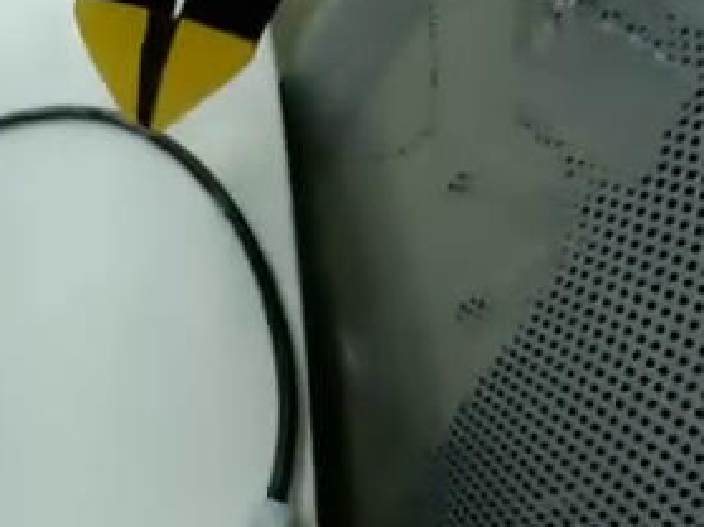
Question: Give me the difference in range between the surface at (x=203, y=218) and the surface at (x=61, y=311), the first being farther.
Answer: That's about 2.9 cm.

Question: For this image, determine the depth of the surface at (x=349, y=185).
Answer: Around 21.6 cm.

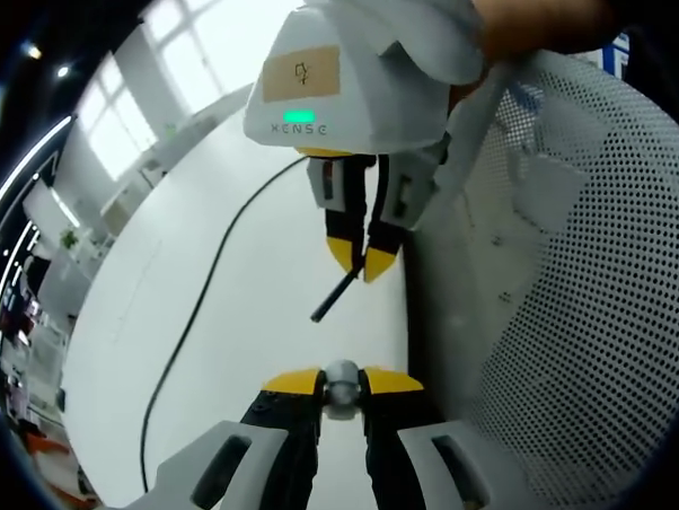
Question: Give me the difference in range between the surface at (x=353, y=267) and the surface at (x=331, y=405), the first being farther.
Answer: That's about 7.4 cm.

Question: For this image, determine the depth of the surface at (x=259, y=129).
Answer: Around 6.7 cm.

